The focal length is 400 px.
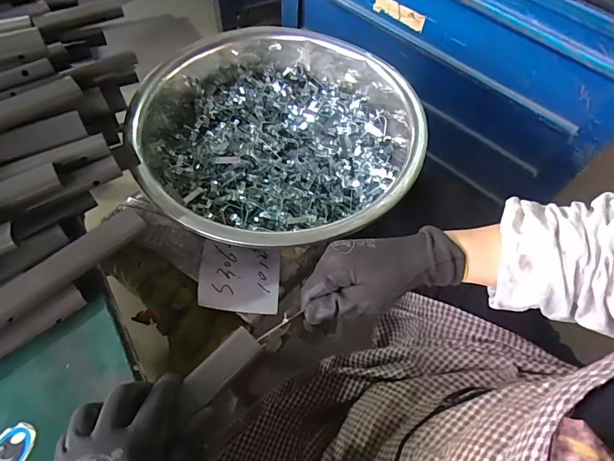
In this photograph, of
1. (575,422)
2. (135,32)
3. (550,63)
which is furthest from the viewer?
(135,32)

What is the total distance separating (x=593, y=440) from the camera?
6.35 inches

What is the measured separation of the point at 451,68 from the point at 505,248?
616 mm

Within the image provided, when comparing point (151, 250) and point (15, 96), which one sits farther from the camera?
point (151, 250)

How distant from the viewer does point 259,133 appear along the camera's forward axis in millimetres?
564

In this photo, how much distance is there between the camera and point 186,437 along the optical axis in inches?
11.16

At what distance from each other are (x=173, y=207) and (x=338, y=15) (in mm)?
737

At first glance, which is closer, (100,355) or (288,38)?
(100,355)

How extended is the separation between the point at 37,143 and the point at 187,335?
25.7 centimetres

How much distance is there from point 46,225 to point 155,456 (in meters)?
0.24

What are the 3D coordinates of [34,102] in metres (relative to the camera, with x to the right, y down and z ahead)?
(-0.272, -0.127, 0.402)

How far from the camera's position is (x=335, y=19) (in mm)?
971

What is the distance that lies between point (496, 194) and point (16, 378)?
965 millimetres

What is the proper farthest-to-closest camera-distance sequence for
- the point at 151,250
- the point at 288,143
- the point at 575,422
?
the point at 288,143 > the point at 151,250 > the point at 575,422

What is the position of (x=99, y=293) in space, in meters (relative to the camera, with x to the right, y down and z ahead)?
(-0.188, 0.057, 0.365)

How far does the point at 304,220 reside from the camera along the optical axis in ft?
1.68

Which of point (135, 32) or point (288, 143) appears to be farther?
point (135, 32)

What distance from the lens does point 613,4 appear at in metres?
1.14

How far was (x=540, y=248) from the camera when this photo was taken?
34.1 centimetres

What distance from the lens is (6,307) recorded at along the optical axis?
1.065ft

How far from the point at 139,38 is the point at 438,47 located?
126.5cm

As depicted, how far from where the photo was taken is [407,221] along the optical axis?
108.5cm

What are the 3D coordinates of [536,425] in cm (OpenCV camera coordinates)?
(12.1, 10.3, 21.2)
